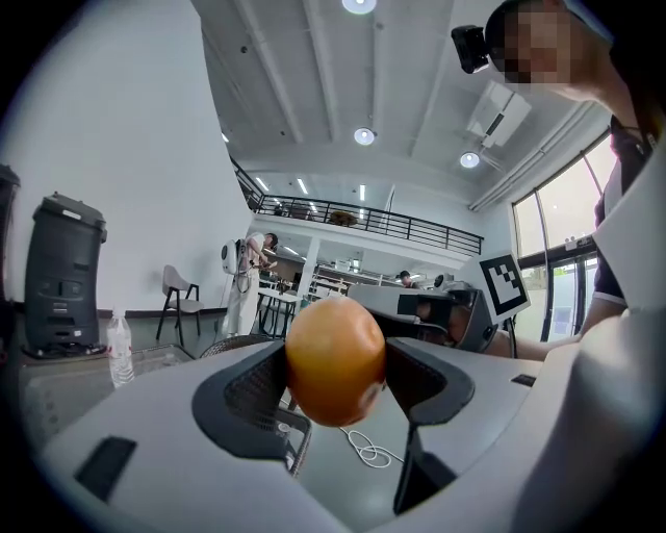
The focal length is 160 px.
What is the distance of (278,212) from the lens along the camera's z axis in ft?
16.633

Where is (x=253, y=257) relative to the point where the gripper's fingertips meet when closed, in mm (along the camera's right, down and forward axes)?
(-982, -148, 1669)

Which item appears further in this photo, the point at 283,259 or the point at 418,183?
the point at 283,259

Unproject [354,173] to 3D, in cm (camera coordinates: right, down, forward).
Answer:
(68.6, -308.6, 478.5)

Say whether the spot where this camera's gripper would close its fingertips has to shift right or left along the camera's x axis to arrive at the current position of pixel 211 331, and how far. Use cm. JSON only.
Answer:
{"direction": "left", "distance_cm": 164.5}

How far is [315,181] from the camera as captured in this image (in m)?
6.384

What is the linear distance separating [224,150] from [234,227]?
127.8 centimetres

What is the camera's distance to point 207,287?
2.137 metres

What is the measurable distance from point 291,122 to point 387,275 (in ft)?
23.351

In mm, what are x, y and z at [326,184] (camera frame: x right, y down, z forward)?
(-333, -3567, 6471)

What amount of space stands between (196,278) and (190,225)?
789mm

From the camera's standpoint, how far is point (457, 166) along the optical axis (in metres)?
3.844

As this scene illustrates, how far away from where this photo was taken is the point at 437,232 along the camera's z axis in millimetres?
4252

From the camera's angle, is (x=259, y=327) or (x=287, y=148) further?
(x=287, y=148)

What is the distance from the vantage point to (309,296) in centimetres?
437.2

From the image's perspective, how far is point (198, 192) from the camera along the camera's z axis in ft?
5.171

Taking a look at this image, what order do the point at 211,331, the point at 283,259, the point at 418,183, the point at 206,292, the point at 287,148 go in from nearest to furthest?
1. the point at 211,331
2. the point at 206,292
3. the point at 418,183
4. the point at 287,148
5. the point at 283,259

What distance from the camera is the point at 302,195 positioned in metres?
7.617

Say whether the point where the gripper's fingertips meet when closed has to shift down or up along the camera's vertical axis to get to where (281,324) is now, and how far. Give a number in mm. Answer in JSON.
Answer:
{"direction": "down", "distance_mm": 940}

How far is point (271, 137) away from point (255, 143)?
2.700 feet

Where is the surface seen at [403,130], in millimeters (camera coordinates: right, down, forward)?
(2037, -3966, 3542)

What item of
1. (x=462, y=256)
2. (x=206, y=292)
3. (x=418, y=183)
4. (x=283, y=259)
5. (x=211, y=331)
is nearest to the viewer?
(x=211, y=331)

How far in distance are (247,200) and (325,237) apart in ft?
9.632

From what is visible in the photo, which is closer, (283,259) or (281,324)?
(281,324)

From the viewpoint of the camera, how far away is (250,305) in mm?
1814

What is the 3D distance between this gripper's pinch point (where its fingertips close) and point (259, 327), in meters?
2.817

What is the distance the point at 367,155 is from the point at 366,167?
47.4cm
